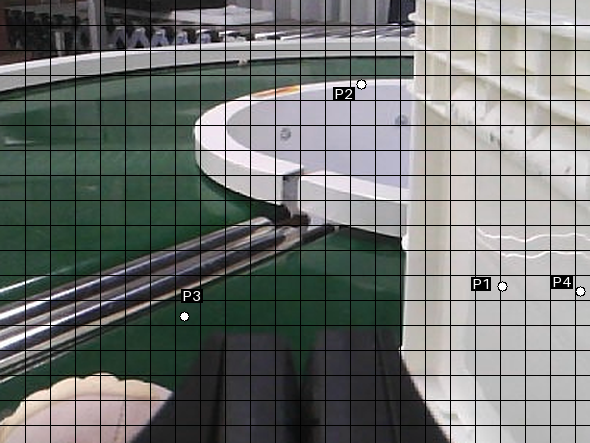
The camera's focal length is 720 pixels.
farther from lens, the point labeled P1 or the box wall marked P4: the point labeled P1
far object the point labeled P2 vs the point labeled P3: the point labeled P2
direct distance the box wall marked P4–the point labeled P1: 2.7 inches
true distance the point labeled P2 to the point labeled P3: 26.9 inches
